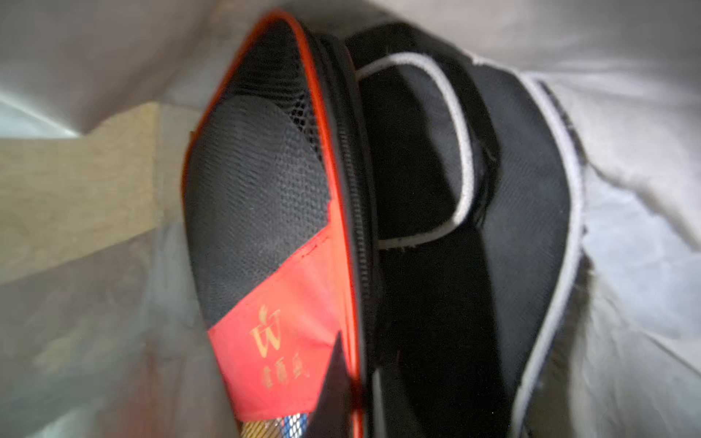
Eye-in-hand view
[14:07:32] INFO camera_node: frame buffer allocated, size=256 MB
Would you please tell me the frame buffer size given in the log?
256 MB
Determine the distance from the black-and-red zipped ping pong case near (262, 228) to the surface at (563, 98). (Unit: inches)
5.0 in
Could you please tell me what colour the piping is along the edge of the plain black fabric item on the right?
The piping is light grey.
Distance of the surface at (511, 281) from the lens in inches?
3.9 in
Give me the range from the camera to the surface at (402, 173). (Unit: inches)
4.3 in
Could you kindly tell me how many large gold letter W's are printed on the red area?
Just one
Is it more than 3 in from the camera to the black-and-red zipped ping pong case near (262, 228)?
yes
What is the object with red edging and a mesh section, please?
A zipped case
